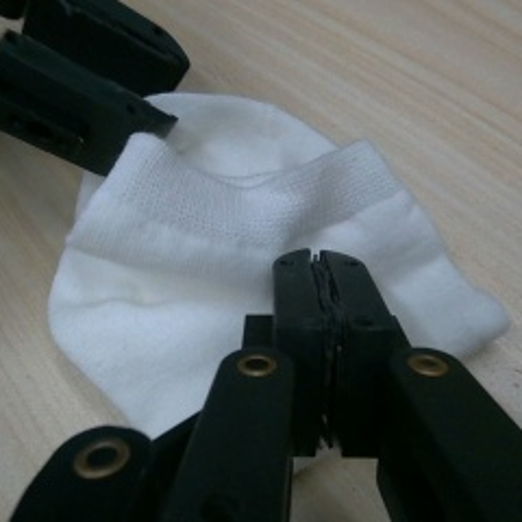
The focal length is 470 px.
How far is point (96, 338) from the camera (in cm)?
9.4
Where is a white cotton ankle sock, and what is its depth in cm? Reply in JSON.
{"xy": [227, 194], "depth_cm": 9.0}
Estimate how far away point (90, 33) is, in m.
0.122
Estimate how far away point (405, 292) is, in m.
0.095
